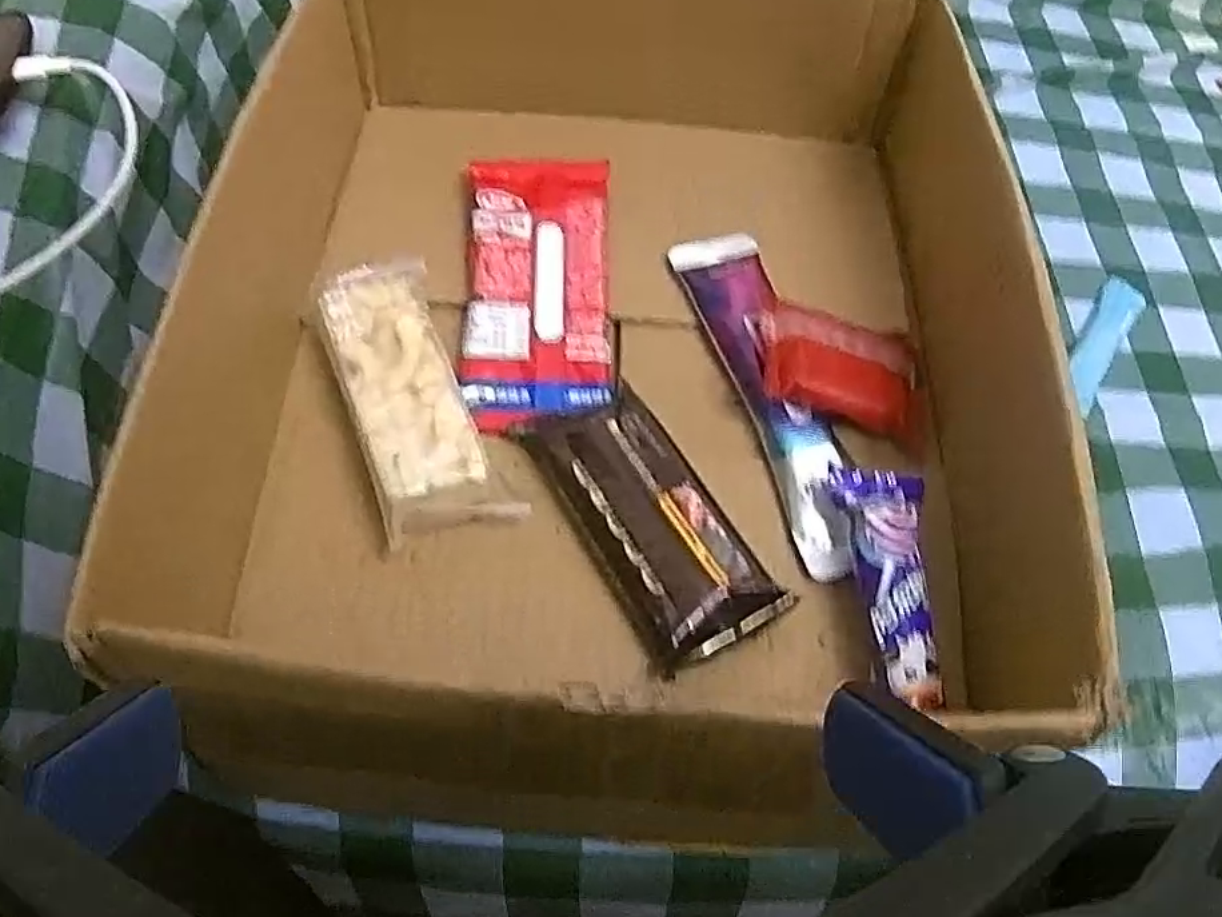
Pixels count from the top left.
the red wafer pack near (539, 215)_width ... 5.6 cm
